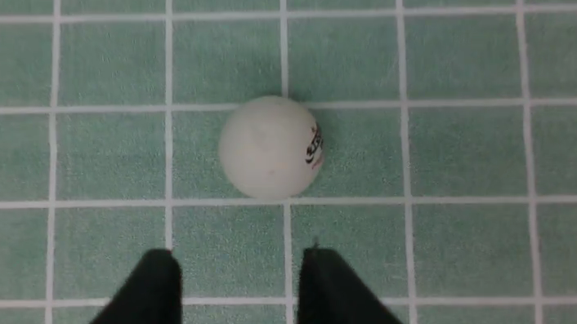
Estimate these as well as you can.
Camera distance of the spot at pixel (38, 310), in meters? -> Around 0.291 meters.
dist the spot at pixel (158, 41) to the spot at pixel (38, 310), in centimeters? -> Around 12.1 centimeters.
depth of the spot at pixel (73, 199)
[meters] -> Around 0.298 meters.
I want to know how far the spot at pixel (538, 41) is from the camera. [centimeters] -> Around 31.4 centimeters.
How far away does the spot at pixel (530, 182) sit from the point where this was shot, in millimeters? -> Around 304 millimeters.
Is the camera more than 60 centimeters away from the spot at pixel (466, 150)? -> No.
